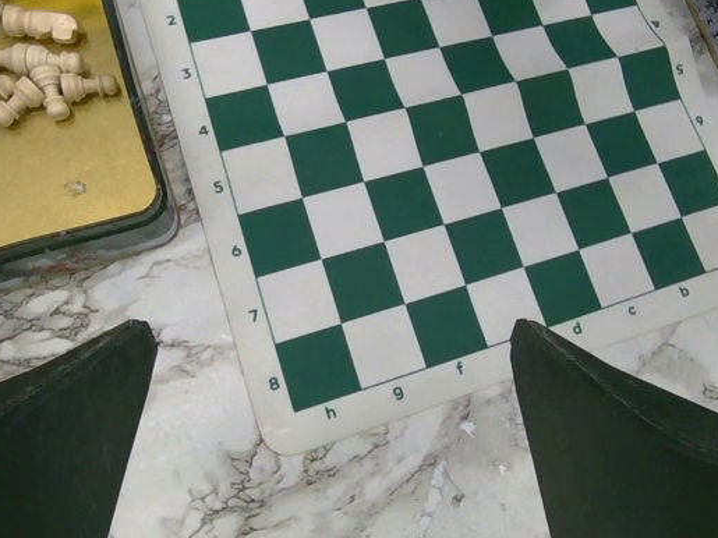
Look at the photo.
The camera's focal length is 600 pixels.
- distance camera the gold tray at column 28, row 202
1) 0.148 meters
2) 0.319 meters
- 2)
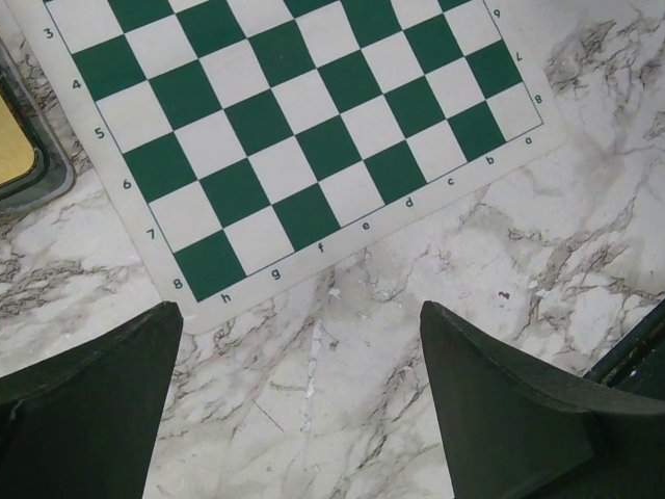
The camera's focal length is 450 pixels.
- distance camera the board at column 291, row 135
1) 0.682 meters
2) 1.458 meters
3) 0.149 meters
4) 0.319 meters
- 4)
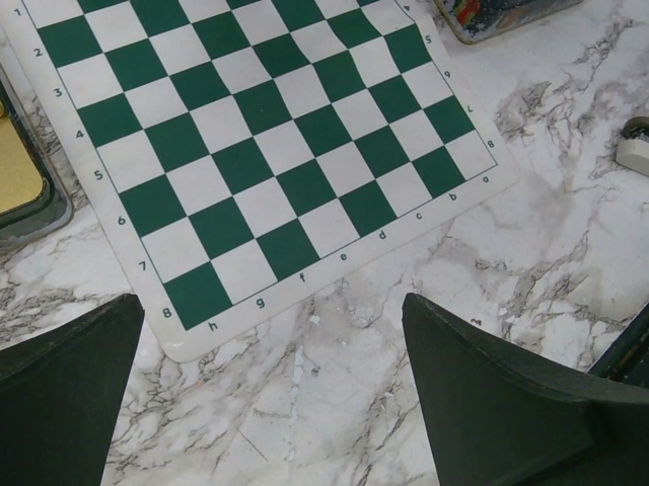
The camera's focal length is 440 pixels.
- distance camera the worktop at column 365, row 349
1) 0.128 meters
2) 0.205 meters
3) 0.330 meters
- 3)
